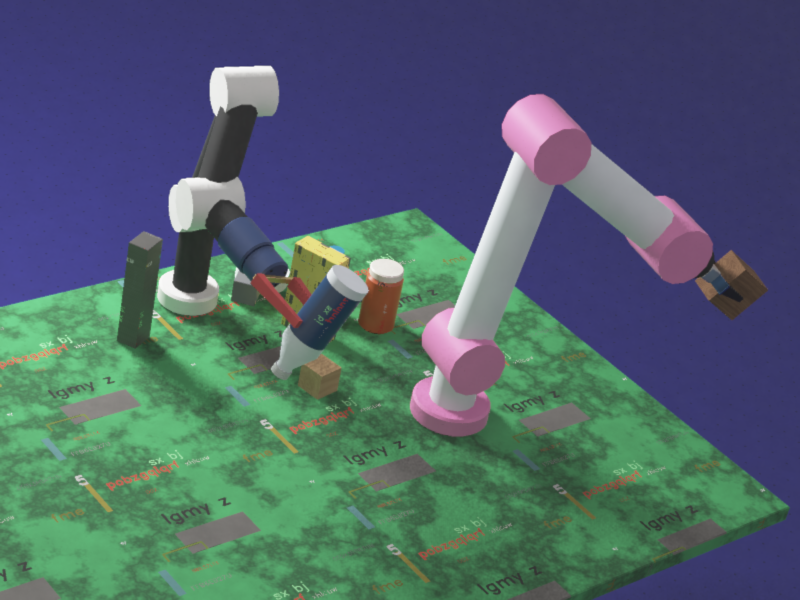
(1) Does the jar near (x=381, y=296) lie farther from the camera than the bottle near (x=320, y=319)? True or false?
Solution: true
(2) I'd like the distance from the camera to the block near (x=738, y=282). I need it in meters. Just the number.
Solution: 3.51
(3) Between the jar near (x=381, y=296) and point (x=703, y=257), what's the distance in meters? Just the number.
Solution: 0.59
(4) What is the Euclidean distance between the bottle near (x=320, y=319) and the block near (x=738, y=282) in meters? Just the number.
Solution: 0.86
(5) Depth to point (x=458, y=431), please. I need it in meters. Just the number.
Solution: 3.37
(6) Estimate how far from the lens point (x=325, y=393) is. I need it in meters. Just the number.
Solution: 3.41
